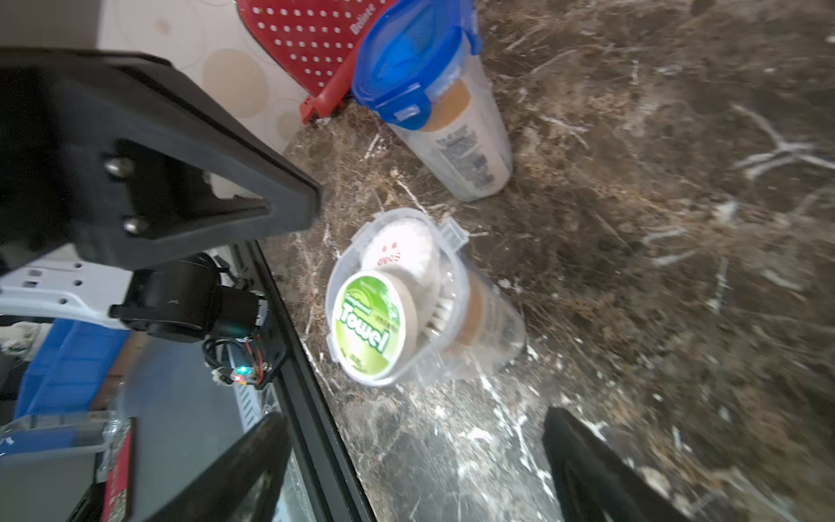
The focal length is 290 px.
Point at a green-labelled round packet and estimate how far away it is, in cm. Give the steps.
Position in the image: (375, 319)
Edges: (359, 272), (388, 373)
Apparent span = √((388 - 359)² + (373 - 272)²) = 105 px
Real span ≈ 4.4 cm
Depth = focal length × real span / apparent span = 290 × 4.4 / 105 = 12.2 cm
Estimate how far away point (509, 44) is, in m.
0.335
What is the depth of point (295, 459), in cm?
31.9
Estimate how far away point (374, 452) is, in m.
0.275
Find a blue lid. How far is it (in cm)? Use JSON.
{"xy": [413, 40], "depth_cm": 18.2}
